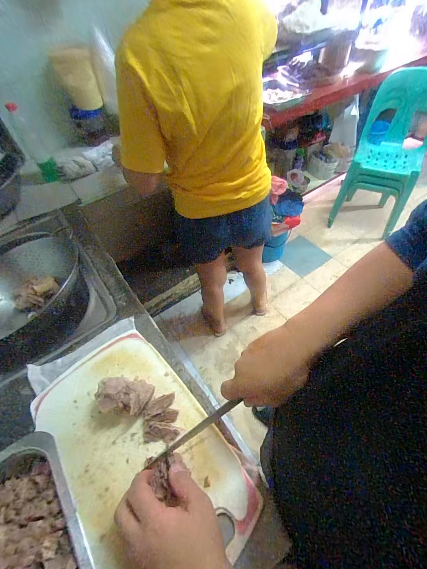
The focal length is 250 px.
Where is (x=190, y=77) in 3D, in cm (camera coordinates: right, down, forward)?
(-5.0, -44.3, 54.4)

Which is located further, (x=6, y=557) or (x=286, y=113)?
(x=286, y=113)

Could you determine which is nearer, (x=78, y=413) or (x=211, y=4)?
(x=78, y=413)

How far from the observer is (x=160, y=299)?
159.2cm

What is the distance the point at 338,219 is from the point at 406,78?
2.918 feet

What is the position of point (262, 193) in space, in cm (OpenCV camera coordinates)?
(15.4, -28.9, 80.6)

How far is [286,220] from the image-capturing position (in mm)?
1496

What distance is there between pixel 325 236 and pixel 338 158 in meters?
0.709

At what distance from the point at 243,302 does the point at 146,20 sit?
1.359m

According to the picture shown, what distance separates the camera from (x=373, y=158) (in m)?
1.655

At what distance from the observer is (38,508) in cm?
34.7

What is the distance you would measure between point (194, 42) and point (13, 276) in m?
0.728

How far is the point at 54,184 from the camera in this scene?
0.940 meters

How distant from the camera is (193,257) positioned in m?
1.609

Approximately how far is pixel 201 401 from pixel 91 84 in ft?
3.672

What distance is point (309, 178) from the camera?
6.579ft

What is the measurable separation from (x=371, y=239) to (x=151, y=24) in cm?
187.6

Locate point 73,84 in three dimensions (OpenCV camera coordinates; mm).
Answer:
(-480, -685, 872)

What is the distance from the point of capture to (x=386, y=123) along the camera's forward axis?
180.9 cm

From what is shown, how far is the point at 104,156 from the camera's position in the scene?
953 mm

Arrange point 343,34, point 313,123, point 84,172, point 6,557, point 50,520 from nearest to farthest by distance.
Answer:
1. point 6,557
2. point 50,520
3. point 84,172
4. point 343,34
5. point 313,123

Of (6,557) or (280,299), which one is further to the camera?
(280,299)

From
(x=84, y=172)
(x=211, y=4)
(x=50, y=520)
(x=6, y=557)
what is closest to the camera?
(x=6, y=557)
